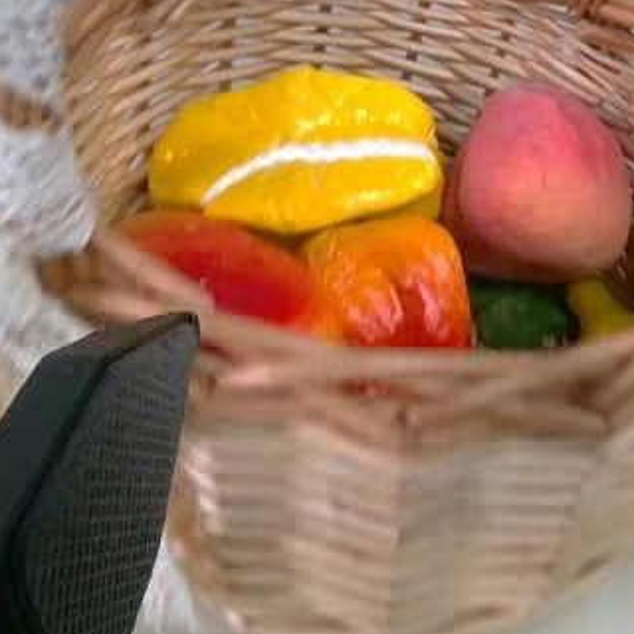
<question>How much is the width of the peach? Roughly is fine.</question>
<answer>about 6 cm</answer>
